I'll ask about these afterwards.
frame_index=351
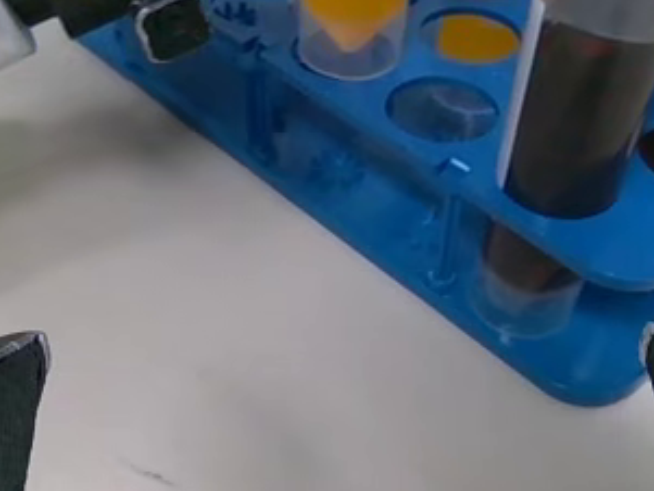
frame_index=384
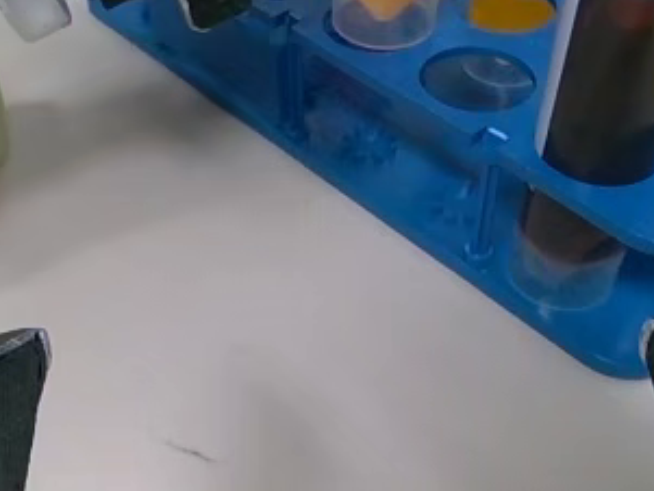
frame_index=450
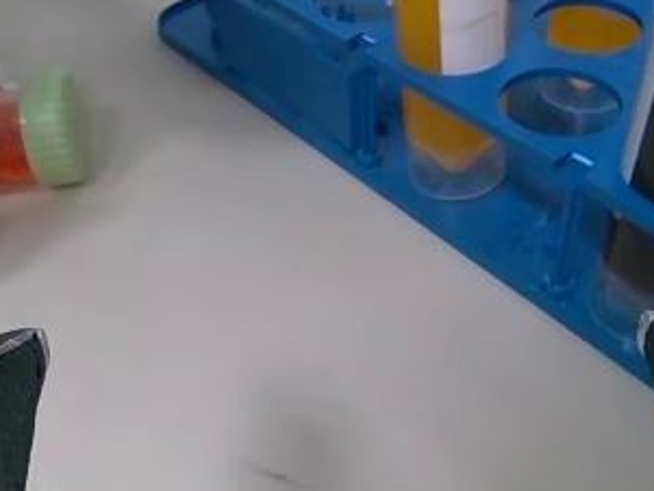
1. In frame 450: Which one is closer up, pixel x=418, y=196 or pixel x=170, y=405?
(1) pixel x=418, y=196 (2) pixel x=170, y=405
2
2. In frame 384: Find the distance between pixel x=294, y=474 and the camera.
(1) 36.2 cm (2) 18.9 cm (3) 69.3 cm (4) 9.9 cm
2
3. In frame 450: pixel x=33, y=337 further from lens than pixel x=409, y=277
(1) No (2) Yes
1
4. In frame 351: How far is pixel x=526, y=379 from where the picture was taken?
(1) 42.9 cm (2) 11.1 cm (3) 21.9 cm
3
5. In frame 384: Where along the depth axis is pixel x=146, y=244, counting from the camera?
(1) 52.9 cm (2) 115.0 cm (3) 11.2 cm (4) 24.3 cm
4
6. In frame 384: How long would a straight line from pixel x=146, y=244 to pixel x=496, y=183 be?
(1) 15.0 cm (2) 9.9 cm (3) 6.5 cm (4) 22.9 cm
2
